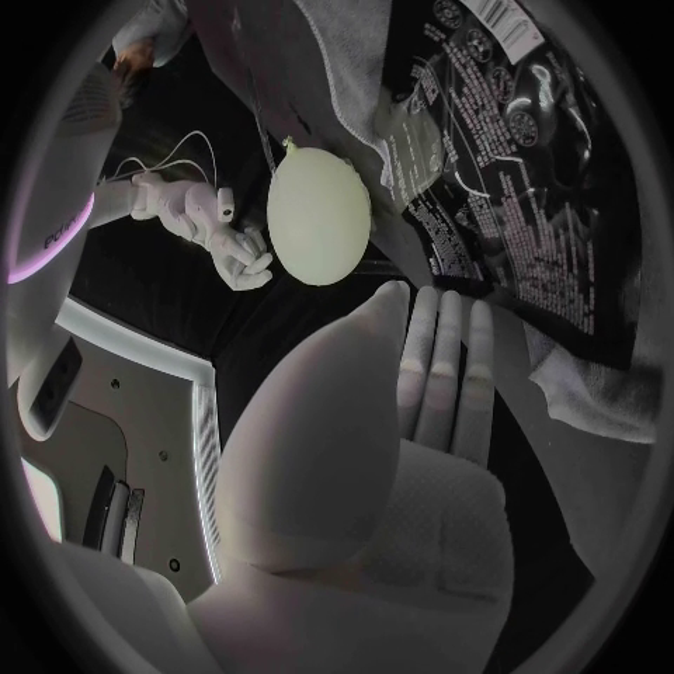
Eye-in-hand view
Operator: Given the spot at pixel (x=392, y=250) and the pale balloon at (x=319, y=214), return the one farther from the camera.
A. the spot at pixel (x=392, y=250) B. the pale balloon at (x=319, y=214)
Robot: A
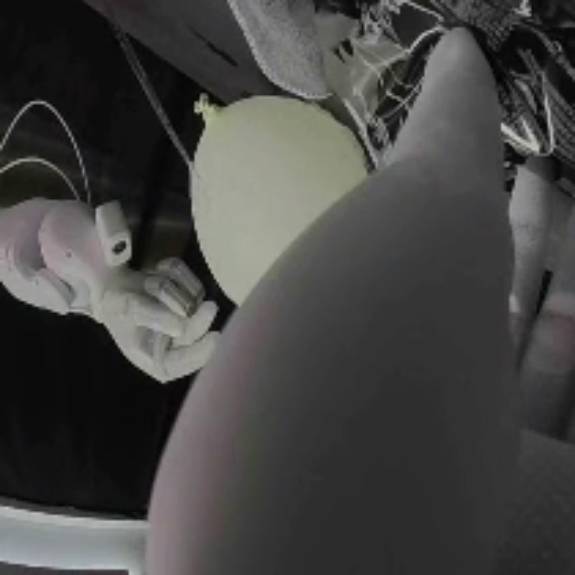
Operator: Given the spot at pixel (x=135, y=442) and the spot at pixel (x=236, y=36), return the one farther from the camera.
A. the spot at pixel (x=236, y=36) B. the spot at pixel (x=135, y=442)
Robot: B
